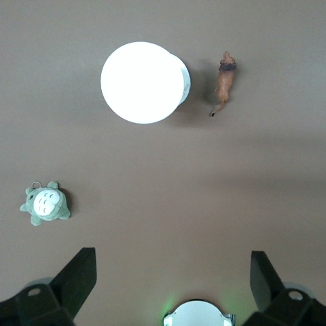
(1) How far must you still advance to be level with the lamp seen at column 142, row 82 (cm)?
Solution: 21.7cm
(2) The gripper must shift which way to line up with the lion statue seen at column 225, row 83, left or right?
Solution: Right
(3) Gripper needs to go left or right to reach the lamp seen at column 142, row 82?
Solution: Left
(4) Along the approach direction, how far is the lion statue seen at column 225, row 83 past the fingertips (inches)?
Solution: 15.1in
